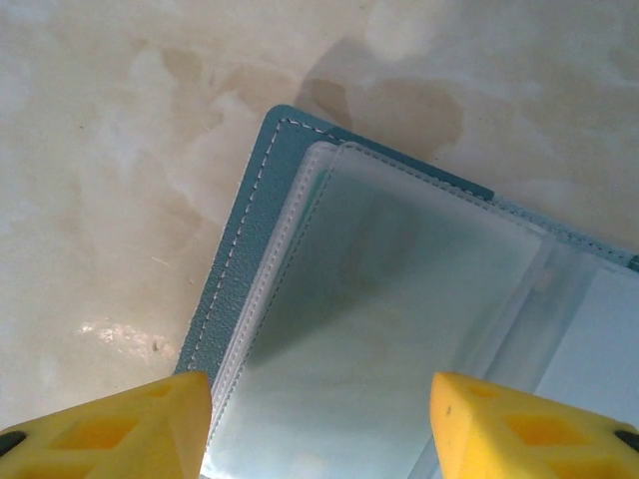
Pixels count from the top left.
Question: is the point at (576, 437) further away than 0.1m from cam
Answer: No

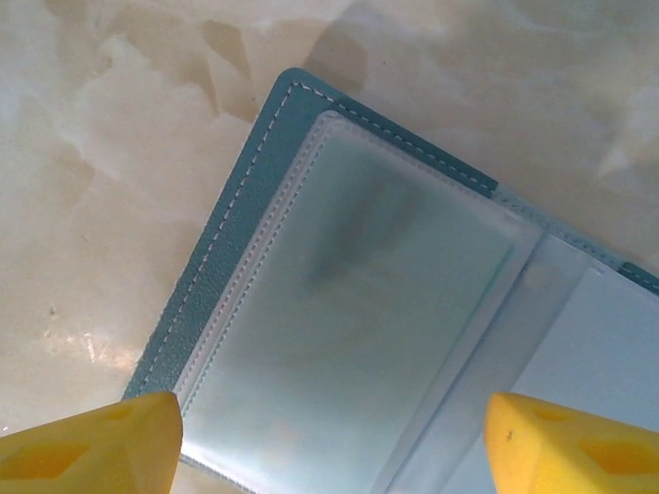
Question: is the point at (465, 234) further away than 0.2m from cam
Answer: No

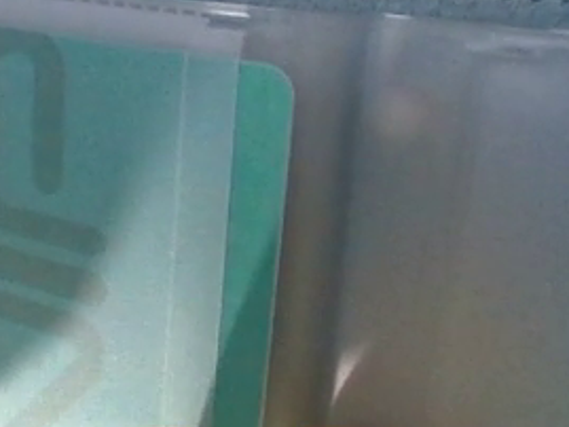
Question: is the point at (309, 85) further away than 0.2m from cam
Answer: No

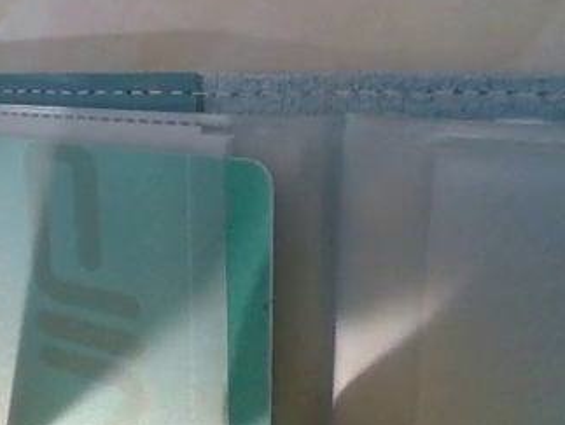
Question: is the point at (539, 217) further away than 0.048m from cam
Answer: Yes

